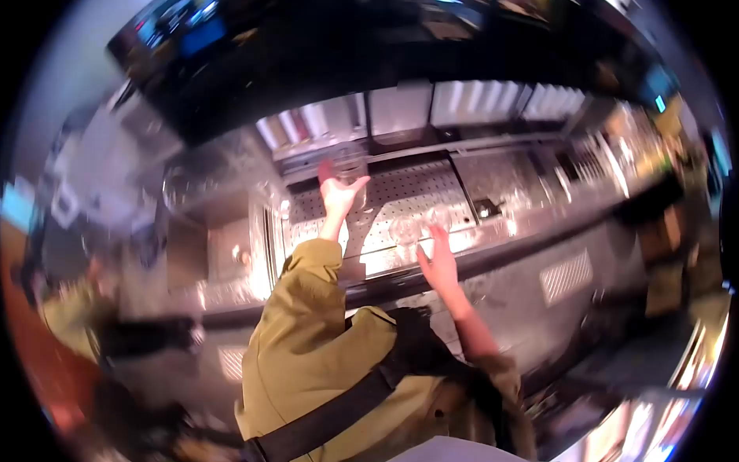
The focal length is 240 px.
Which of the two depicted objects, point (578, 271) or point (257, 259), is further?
point (578, 271)

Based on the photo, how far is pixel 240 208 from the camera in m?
1.028

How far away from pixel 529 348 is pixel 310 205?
1.491 m

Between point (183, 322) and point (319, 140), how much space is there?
1423 millimetres

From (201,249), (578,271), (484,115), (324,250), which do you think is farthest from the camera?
(578,271)

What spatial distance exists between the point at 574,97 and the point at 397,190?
30.92 inches

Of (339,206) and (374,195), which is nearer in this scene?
(339,206)

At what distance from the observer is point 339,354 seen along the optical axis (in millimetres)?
206

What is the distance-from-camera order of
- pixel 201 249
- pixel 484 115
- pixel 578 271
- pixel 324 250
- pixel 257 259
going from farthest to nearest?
pixel 578 271
pixel 201 249
pixel 257 259
pixel 484 115
pixel 324 250

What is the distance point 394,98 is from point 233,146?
56.6cm

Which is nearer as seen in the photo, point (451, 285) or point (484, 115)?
point (451, 285)

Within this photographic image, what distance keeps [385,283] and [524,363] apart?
3.527 feet

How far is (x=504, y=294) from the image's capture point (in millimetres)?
1295

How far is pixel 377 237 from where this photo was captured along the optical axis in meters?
0.674

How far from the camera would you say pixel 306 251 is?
0.442m

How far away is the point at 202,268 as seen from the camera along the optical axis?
92.7 centimetres

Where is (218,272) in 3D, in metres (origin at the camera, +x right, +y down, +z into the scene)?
(-0.705, 0.190, 0.961)

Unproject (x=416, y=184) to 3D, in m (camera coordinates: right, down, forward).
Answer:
(0.145, -0.144, 0.727)

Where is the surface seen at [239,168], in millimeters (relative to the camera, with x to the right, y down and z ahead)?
(-453, -219, 739)

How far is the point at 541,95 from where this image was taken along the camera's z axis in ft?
1.685

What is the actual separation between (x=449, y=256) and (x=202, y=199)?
89.3 centimetres

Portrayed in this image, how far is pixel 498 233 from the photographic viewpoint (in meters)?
0.662

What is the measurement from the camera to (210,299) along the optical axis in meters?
0.656
